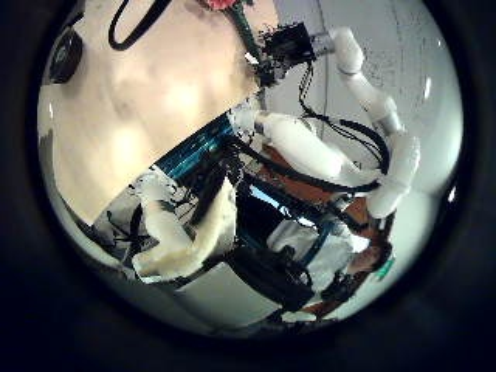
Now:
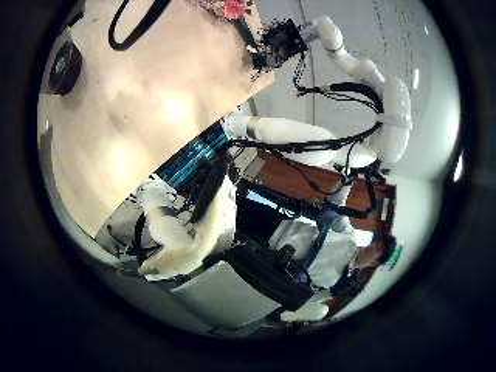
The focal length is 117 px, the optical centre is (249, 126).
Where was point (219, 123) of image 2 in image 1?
[225, 115]
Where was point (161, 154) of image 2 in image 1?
[163, 145]
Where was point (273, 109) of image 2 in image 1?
[282, 104]
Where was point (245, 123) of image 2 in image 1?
[253, 117]
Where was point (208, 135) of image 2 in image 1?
[213, 127]
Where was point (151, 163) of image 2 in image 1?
[152, 154]
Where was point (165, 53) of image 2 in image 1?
[171, 39]
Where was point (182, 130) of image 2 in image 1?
[186, 122]
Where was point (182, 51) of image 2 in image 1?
[190, 38]
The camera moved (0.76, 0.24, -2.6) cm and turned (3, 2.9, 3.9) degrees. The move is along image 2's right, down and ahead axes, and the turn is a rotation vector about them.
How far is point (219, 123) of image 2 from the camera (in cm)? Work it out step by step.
In image 1: (225, 115)
Lens distortion: small
Corrected for the turn = (225, 115) rotated by (-3, -2.9, -3.9) degrees = (218, 123)
Shift in x = 218 − 219 = -1 px, too small to triangulate
Depth by eye ≈ 49.4 cm
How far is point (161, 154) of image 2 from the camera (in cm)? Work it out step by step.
In image 1: (163, 145)
Lens distortion: too large to triangulate
Depth by eye ≈ 29.7 cm
